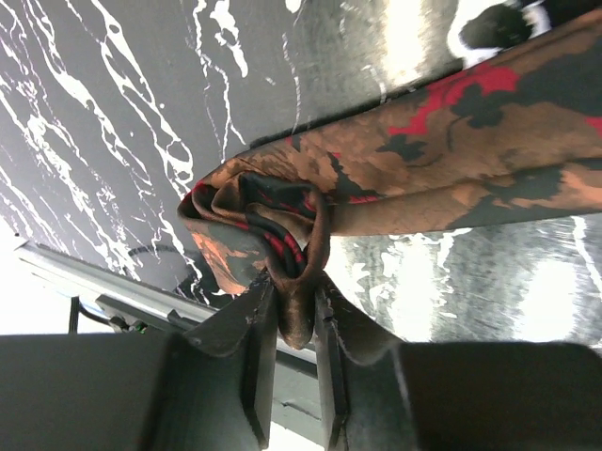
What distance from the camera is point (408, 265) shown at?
6.37 inches

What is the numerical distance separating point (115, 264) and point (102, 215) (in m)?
0.070

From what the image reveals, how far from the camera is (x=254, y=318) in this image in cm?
9.3

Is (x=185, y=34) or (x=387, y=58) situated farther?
(x=185, y=34)

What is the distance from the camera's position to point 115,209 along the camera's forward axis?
0.278m

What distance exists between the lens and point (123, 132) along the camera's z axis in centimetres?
21.1

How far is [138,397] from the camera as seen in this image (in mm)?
32

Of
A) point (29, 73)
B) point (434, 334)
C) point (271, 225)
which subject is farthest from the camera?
point (29, 73)

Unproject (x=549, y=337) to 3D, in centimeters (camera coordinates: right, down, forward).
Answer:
(10.0, 4.4, 14.6)

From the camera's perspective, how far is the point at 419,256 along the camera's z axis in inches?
6.12

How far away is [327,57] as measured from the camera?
0.124 meters

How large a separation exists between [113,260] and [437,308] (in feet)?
0.983

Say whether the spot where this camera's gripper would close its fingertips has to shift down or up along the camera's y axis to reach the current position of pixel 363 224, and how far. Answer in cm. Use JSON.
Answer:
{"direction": "up", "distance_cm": 2.1}

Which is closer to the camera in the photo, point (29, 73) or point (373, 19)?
point (373, 19)

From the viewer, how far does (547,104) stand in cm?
9.0

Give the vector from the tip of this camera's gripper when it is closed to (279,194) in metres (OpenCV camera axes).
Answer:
(-0.007, -0.033, 0.004)

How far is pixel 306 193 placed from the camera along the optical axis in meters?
0.146

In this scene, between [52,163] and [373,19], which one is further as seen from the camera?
[52,163]

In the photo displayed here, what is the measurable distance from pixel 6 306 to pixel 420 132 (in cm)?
64.9

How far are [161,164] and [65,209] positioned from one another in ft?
0.588

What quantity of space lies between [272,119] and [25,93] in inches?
7.84

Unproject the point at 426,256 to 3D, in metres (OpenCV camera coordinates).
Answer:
(0.052, 0.011, 0.153)

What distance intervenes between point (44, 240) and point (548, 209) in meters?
0.484

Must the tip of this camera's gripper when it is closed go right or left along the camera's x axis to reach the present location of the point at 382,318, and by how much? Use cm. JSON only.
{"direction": "right", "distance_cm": 4.4}

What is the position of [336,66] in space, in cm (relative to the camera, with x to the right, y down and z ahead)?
(1.2, -5.6, 12.4)

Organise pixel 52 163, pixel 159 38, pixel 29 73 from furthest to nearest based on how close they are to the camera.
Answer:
pixel 52 163, pixel 29 73, pixel 159 38

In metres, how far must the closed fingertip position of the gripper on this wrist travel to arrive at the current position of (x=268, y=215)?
0.028
